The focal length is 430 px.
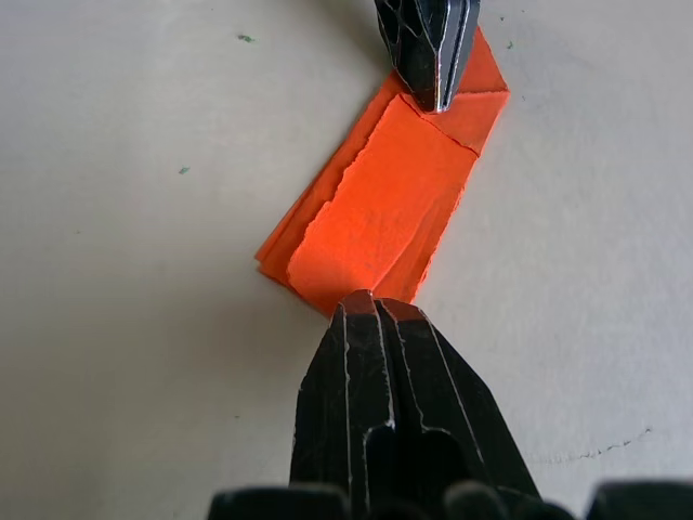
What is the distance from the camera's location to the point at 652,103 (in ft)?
0.591

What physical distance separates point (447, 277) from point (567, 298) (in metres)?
0.043

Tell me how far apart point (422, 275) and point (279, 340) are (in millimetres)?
44

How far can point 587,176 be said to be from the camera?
0.153m

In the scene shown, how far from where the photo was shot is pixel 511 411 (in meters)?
0.115

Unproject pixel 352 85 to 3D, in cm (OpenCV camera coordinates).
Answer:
(0.2, -5.5, 13.4)

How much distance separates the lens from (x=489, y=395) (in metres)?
0.066

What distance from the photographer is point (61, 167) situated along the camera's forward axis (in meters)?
0.100

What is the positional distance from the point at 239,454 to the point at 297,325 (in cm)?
3.1

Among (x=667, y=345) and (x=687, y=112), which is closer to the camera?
(x=667, y=345)

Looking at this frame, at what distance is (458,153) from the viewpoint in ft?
0.458

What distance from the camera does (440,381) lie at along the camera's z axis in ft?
0.219

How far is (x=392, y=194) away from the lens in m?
0.126

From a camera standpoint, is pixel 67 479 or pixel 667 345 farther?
pixel 667 345

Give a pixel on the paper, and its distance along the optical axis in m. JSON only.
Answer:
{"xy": [379, 211], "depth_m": 0.123}

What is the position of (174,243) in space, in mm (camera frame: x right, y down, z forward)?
(-41, -3, 102)

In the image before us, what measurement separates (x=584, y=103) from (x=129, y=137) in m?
0.164
